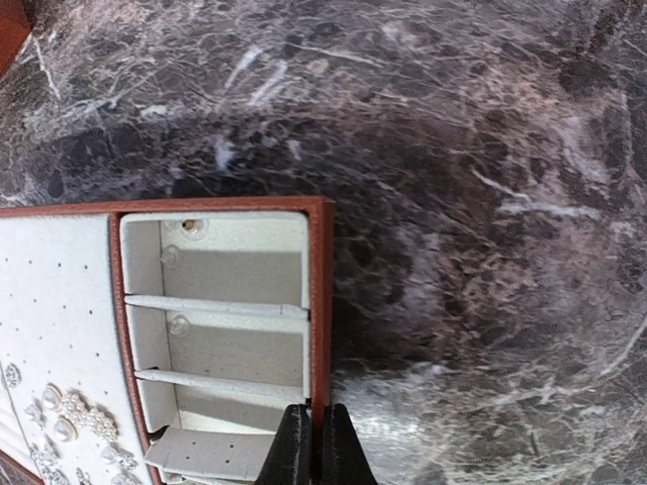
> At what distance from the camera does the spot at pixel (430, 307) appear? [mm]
It's roughly 124 millimetres from the lens.
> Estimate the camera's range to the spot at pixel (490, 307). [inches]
Depth: 4.7 inches.
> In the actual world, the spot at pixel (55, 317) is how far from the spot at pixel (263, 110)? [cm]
Straight line: 11.3 centimetres.
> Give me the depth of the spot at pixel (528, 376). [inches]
It's about 4.6 inches away.
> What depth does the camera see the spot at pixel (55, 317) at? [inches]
I'd estimate 3.7 inches.
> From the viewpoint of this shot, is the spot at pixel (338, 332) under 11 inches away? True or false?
True.
